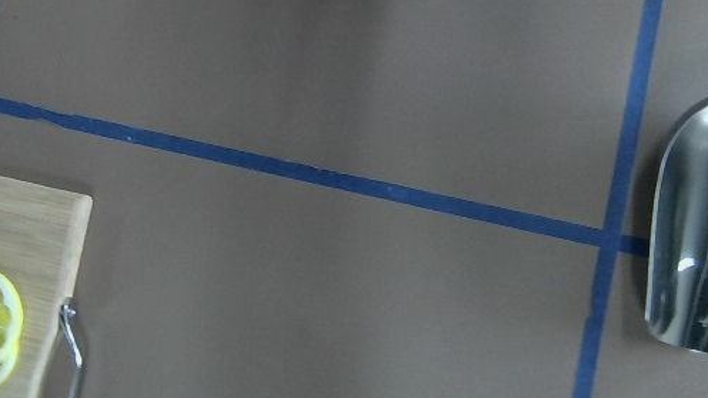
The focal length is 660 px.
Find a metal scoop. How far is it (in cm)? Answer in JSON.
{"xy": [697, 310], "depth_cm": 35.2}
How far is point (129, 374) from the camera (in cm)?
39.8
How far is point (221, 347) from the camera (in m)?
0.394
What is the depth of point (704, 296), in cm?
35.0
